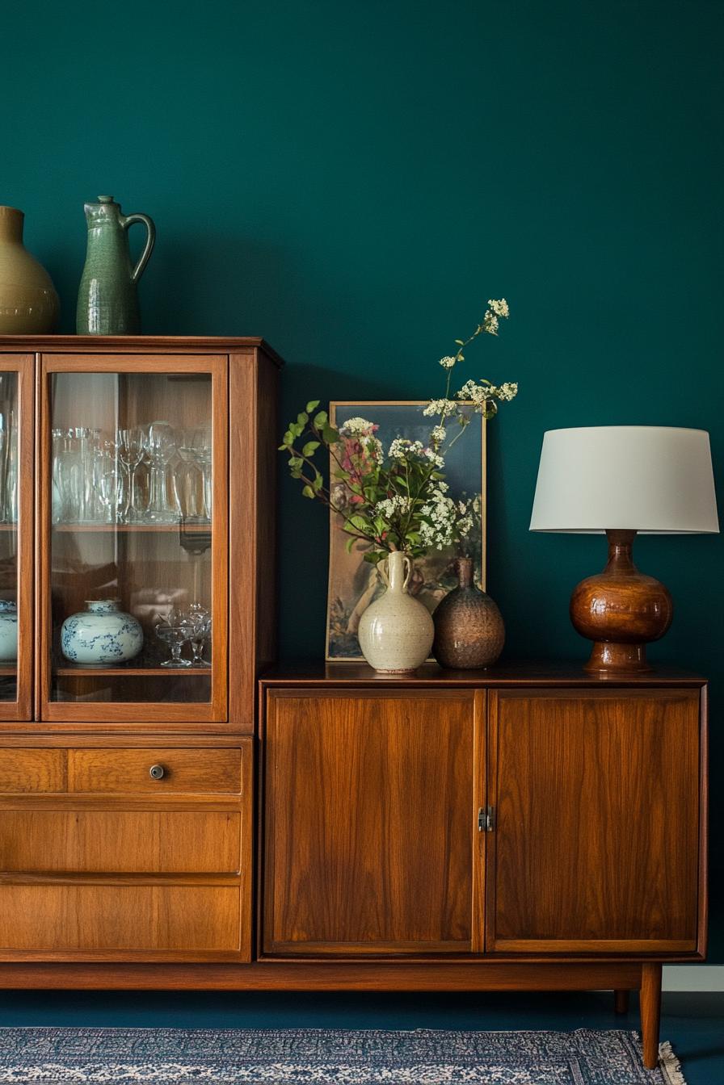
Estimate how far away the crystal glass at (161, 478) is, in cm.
243.4
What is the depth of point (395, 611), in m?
2.439
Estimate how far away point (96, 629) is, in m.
2.408
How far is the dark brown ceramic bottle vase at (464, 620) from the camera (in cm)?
250.8
